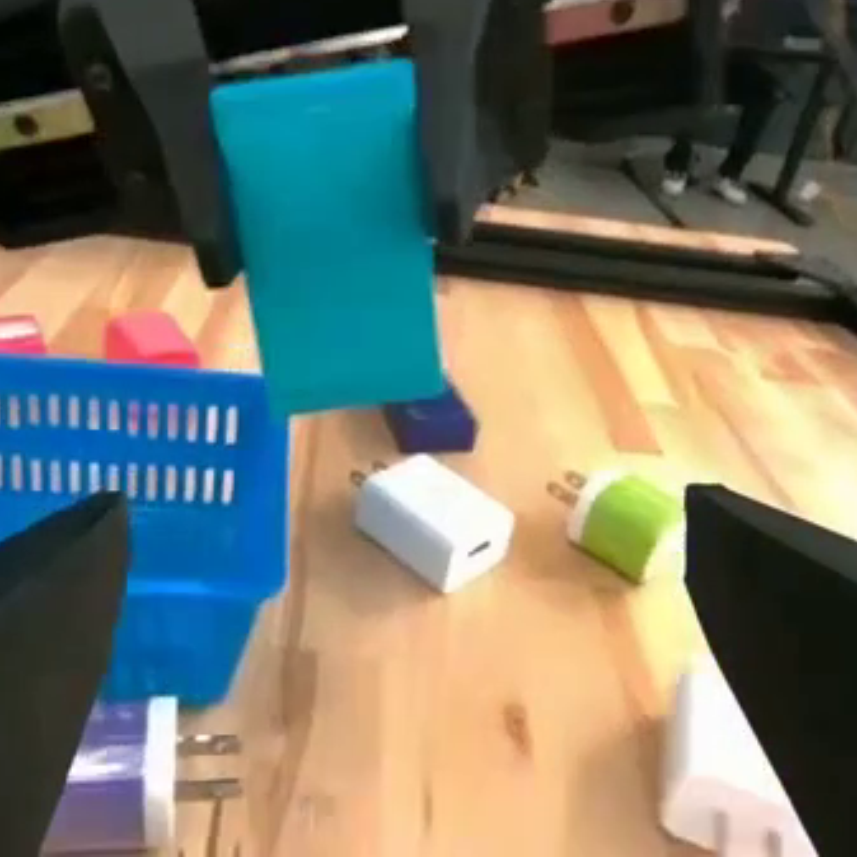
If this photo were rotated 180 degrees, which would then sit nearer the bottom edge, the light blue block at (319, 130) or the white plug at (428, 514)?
the light blue block
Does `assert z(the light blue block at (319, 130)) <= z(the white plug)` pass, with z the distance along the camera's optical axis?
yes
